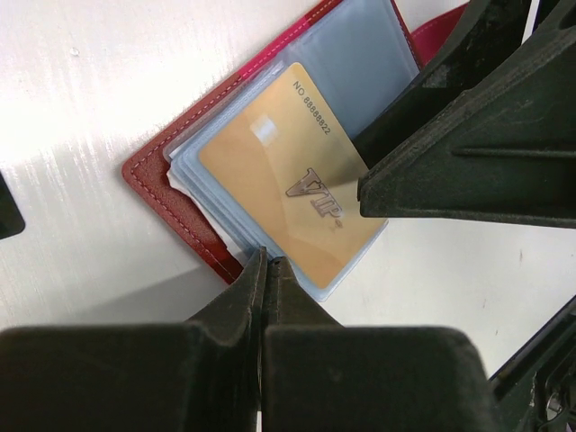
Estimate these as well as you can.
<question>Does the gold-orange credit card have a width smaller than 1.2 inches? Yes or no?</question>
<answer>No.</answer>
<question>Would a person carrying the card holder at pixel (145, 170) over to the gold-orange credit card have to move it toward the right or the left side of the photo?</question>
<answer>right</answer>
